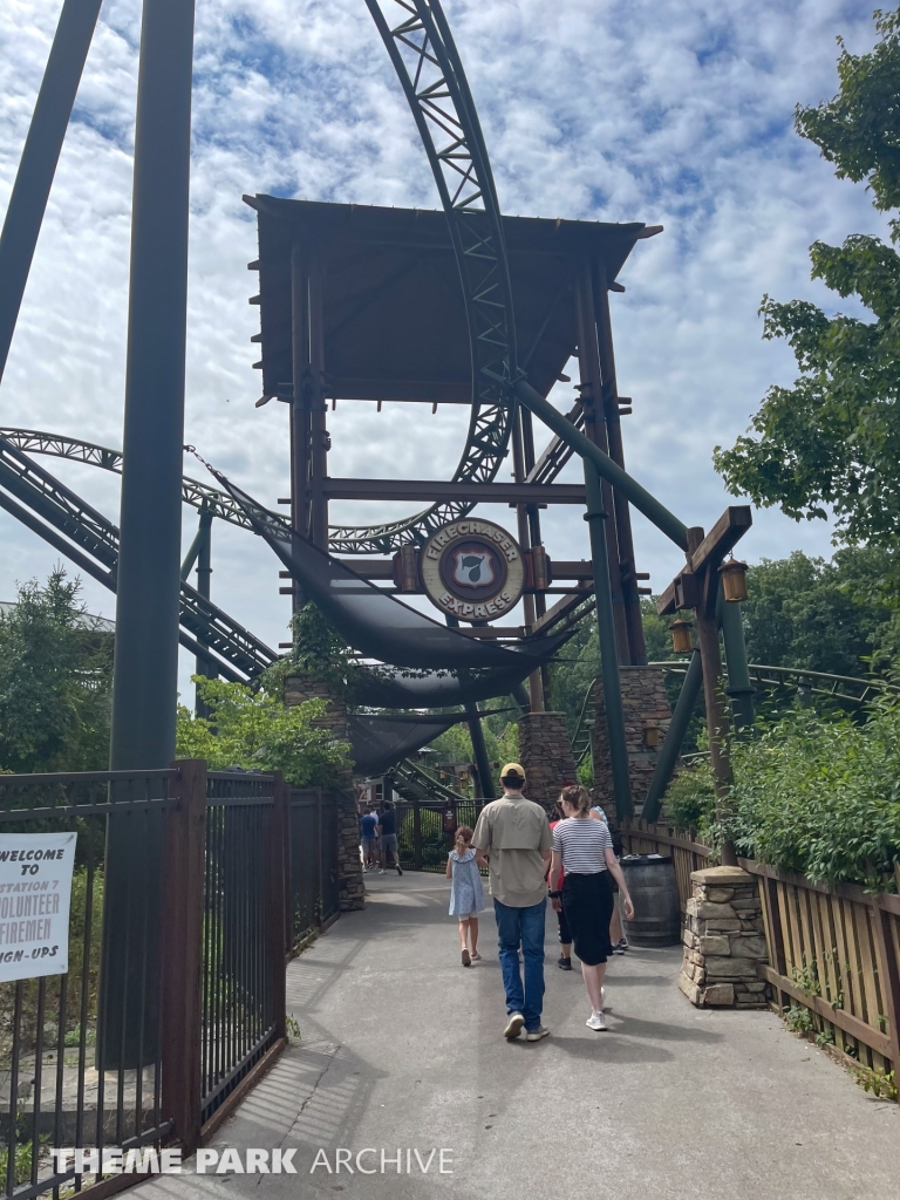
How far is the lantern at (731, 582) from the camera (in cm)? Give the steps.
Edges: (732, 556), (732, 603)
Physical size ≈ 38.5 cm
Apparent size = 603 - 556 = 47 px
Focal length ≈ 940 px
Depth = focal length × physical size / apparent size = 940 × 38.5 / 47 = 770.0 cm
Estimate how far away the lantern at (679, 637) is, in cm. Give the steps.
Edges: (679, 616), (682, 653)
Physical size ≈ 38.8 cm
Apparent size = √((682 - 679)² + (653 - 616)²) = 37 px
Depth = focal length × physical size / apparent size = 940 × 38.8 / 37 = 985.7 cm
